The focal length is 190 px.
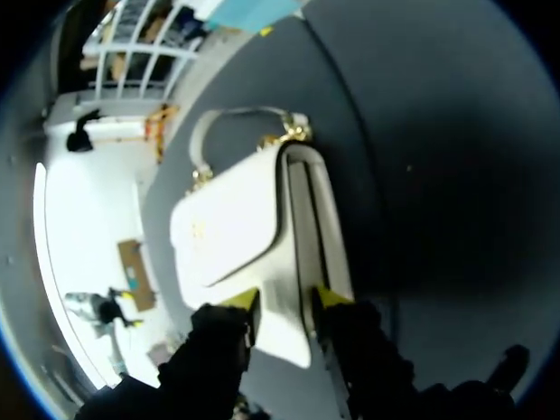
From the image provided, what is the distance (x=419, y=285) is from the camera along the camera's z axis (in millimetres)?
90

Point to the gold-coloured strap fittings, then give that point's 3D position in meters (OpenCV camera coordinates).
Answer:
[294,131], at (0.011, -0.059, 0.135)

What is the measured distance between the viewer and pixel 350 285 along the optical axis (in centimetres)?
11.4

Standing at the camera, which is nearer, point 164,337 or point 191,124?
point 191,124

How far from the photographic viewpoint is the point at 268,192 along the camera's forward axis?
0.11m

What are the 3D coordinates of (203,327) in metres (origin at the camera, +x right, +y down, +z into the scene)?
(-0.034, 0.052, 0.069)

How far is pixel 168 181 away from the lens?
1.283 ft

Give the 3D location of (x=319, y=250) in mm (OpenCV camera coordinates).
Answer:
(25, 25, 117)

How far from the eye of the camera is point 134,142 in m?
2.25

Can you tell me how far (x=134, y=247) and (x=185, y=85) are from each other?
2300 millimetres

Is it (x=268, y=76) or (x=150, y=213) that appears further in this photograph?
(x=150, y=213)

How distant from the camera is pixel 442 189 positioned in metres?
0.08

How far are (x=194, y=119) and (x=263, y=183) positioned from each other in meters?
0.24

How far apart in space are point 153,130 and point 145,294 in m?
2.50

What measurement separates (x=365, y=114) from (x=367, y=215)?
6.6 cm

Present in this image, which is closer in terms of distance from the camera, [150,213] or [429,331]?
[429,331]

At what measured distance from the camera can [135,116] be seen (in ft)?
7.35

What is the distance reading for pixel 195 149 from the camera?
25.8 cm
